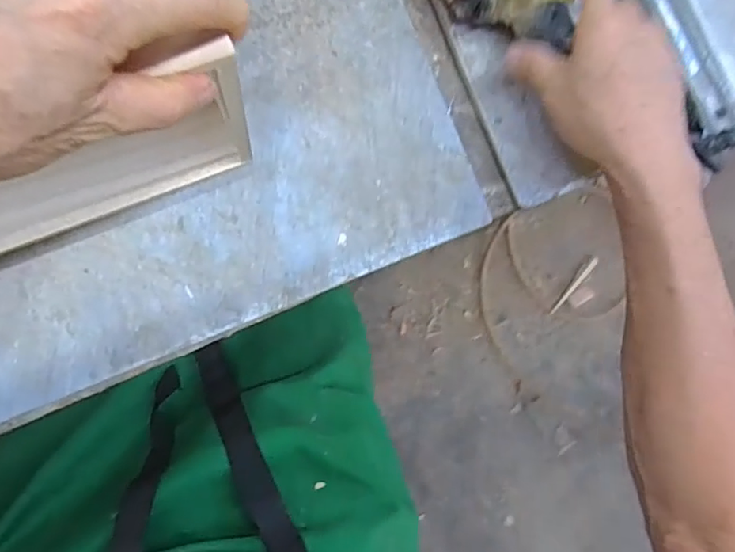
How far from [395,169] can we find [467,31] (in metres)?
0.12

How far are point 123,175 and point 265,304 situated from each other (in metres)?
0.12

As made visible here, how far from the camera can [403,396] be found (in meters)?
1.06

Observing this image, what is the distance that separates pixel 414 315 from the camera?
1.07 m

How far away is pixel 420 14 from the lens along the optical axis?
428 millimetres

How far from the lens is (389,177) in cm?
40.5

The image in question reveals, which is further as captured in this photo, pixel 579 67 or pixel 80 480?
pixel 80 480

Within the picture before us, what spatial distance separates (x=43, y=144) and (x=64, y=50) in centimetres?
3.4

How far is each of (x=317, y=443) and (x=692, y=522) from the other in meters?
0.28

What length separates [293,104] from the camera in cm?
39.9

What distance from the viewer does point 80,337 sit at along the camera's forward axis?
366mm

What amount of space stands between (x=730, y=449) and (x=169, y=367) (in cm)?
44.3

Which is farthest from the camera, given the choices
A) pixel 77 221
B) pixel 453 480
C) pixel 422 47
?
pixel 453 480

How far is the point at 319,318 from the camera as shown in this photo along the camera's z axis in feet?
1.83

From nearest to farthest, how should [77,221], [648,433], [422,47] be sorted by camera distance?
1. [648,433]
2. [77,221]
3. [422,47]

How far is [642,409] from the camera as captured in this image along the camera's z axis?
30.4cm

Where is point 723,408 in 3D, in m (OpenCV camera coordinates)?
(0.178, 0.066, 0.274)

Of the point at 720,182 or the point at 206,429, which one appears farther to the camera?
the point at 720,182

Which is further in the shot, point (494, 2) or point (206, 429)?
point (206, 429)

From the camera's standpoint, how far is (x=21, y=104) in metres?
0.18

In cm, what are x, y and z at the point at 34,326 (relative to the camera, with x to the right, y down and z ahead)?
(-20.9, 3.2, 36.3)

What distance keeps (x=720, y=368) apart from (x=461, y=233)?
0.19 m

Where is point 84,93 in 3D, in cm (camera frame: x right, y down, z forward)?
(-9.2, -5.9, 18.9)
